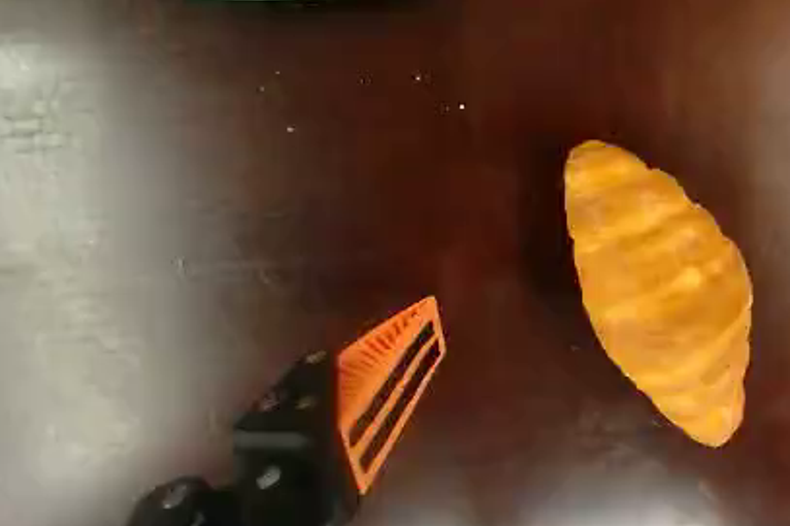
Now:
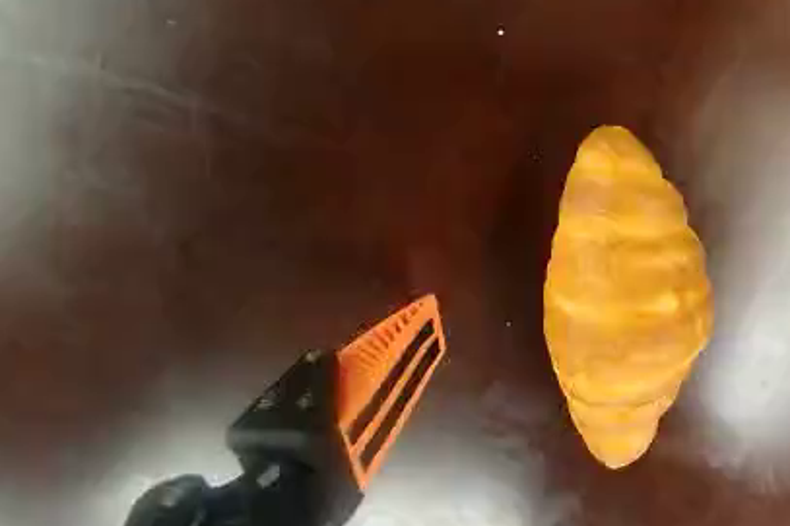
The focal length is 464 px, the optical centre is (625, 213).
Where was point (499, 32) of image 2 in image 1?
[461, 106]
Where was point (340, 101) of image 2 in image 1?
[362, 217]
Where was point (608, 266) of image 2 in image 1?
[625, 266]
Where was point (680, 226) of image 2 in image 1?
[679, 205]
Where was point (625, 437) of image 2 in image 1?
[715, 412]
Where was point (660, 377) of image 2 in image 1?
[717, 346]
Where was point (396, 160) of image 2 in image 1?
[424, 245]
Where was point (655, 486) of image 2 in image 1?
[775, 451]
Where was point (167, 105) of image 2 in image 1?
[241, 274]
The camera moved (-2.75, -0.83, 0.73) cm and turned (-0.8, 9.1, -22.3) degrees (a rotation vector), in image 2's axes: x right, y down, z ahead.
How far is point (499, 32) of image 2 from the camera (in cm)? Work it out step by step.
Match in image 1: (461, 106)
Lens distortion: small
Without the rotation = (461, 106) rotated by (0.8, -9.1, 22.3) degrees = (433, 19)
Disparity in x = 433 − 499 = -66 px
Pixels from centre = 433 − 625 = -192 px
Depth = (focal length × move right − pixels from centre × move ahead) / disparity = (464 × (-2.75) − (-192) × 0.73) / (-66) = (-1276 − (-140.16)) / (-66) = -1135.84 / (-66) = 17.2 cm
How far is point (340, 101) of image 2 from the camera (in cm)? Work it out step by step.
Match in image 1: (362, 217)
Lens distortion: small
Without the rotation = (362, 217) rotated by (0.8, -9.1, 22.3) degrees = (278, 84)
Disparity in x = 278 − 340 = -62 px
Pixels from centre = 278 − 625 = -347 px
Depth = (focal length × move right − pixels from centre × move ahead) / disparity = (464 × (-2.75) − (-347) × 0.73) / (-62) = (-1276 − (-253.31)) / (-62) = -1022.69 / (-62) = 16.5 cm
